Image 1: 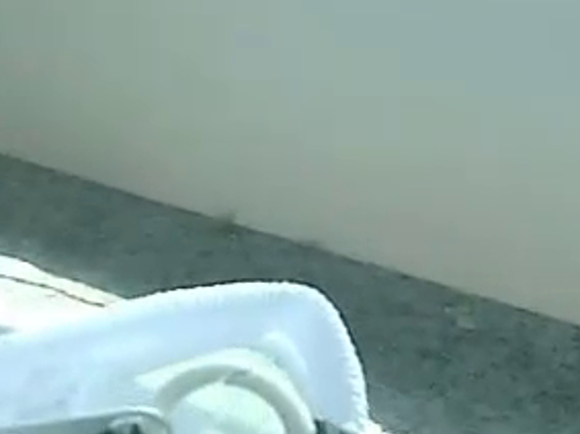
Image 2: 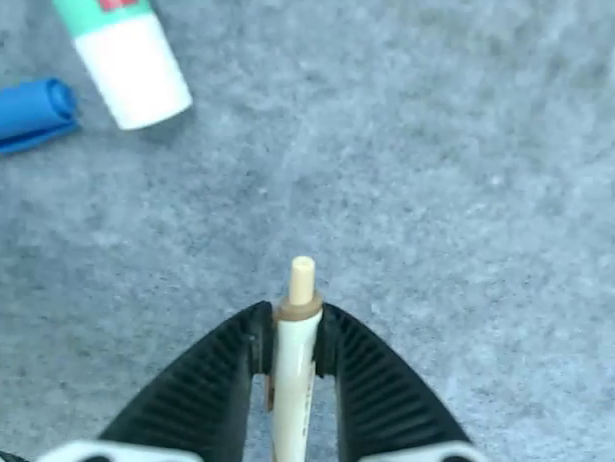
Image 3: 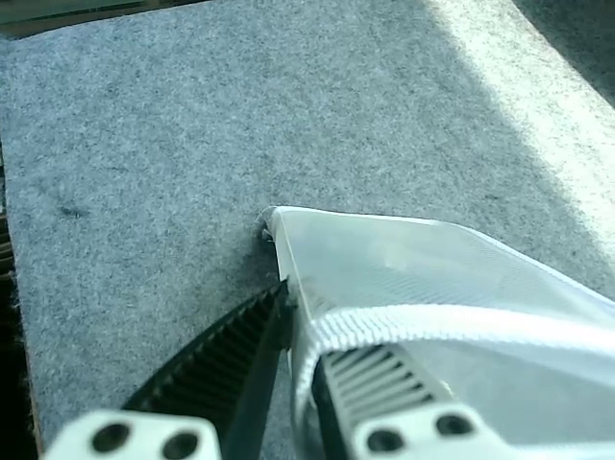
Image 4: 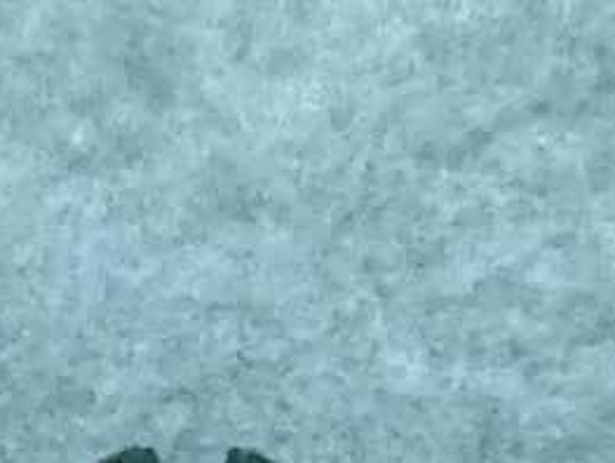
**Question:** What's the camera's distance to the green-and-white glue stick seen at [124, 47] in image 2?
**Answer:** 10.8 centimetres.

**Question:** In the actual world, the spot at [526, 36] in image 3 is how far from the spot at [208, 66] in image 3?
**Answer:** 30.7 centimetres.

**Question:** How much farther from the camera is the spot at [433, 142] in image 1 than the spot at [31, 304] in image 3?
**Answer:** 23.9 centimetres.

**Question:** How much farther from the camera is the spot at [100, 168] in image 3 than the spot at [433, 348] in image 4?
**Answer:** 17.1 centimetres.

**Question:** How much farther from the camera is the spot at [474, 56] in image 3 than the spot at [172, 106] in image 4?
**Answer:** 25.2 centimetres.

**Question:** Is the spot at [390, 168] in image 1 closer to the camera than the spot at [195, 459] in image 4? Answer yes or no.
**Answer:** No.

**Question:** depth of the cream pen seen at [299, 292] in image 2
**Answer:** 11.9 centimetres.

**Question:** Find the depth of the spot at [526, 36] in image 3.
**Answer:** 42.5 centimetres.

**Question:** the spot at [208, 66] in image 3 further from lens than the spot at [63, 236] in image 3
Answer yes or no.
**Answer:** Yes.

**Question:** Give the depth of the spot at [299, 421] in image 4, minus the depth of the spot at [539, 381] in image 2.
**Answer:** -3.4 centimetres.

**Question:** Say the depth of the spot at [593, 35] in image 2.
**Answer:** 11.6 centimetres.

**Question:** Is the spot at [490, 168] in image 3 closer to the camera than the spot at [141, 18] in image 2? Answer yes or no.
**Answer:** No.

